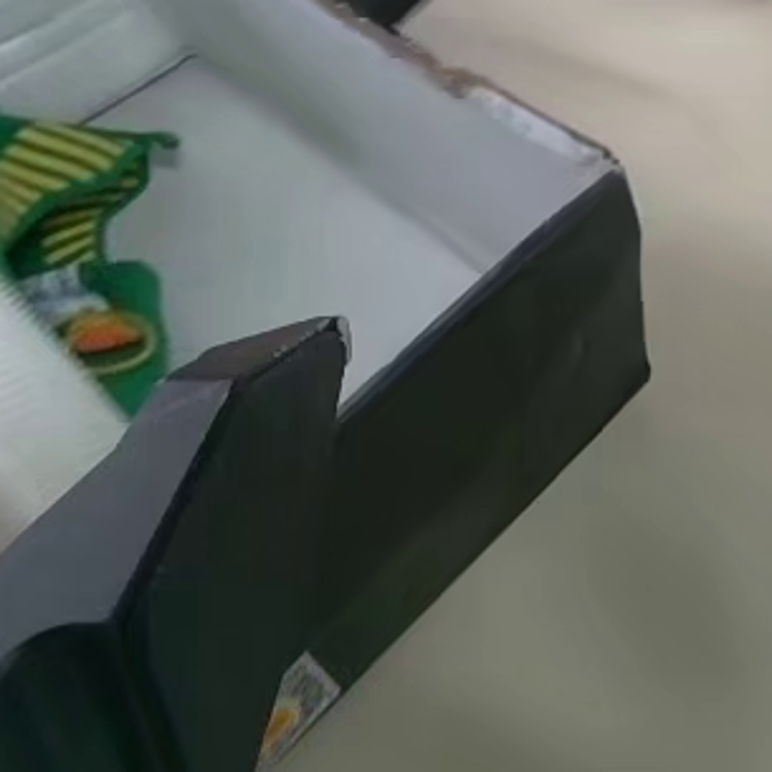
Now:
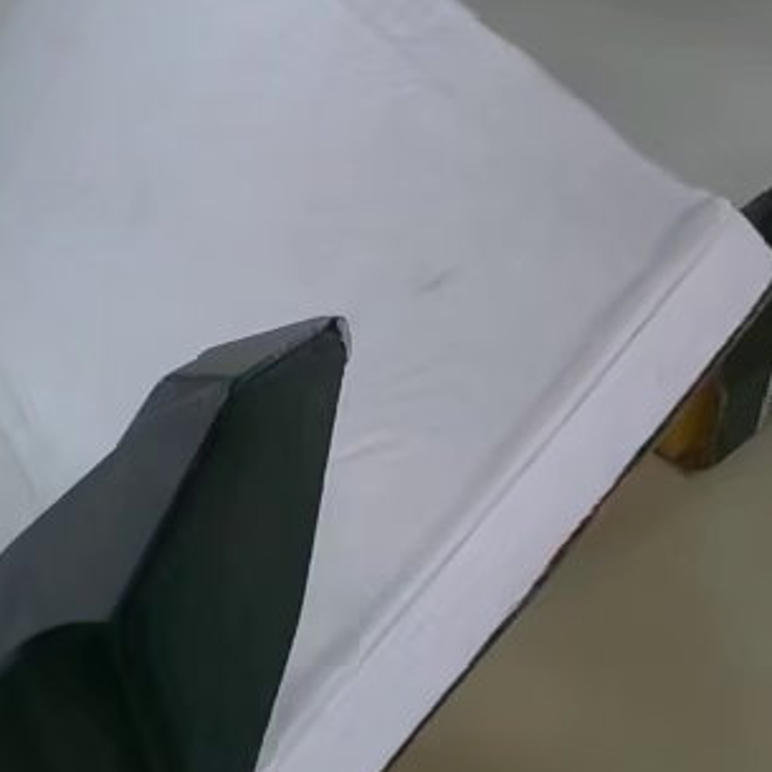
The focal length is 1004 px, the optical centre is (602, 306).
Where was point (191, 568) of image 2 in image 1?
on the gripper
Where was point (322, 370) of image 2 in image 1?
on the gripper
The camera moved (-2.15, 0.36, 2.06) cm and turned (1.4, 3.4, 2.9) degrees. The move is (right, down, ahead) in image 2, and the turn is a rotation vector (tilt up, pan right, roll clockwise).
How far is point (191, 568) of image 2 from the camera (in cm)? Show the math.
Match in image 1: it moves with the camera, so can't triangulate
Estimated depth ~ 6.5 cm
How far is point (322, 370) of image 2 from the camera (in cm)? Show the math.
Match in image 1: it moves with the camera, so can't triangulate
Estimated depth ~ 9.5 cm
